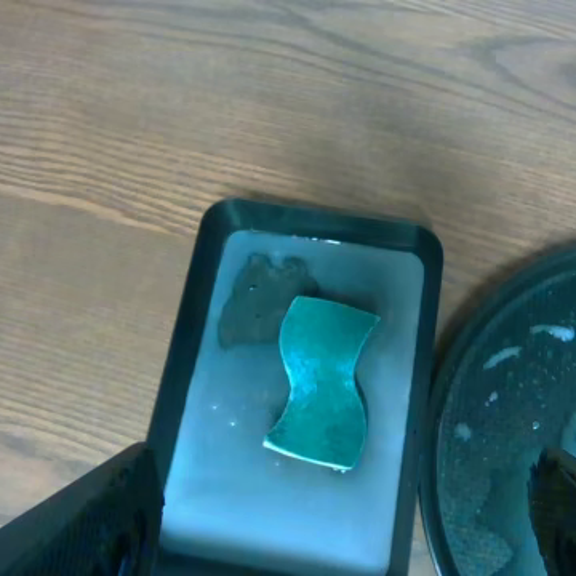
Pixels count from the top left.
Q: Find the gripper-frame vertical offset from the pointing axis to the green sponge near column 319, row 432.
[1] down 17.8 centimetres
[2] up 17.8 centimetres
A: [1]
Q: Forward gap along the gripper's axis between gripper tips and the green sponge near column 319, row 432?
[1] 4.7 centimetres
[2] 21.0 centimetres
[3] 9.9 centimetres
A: [2]
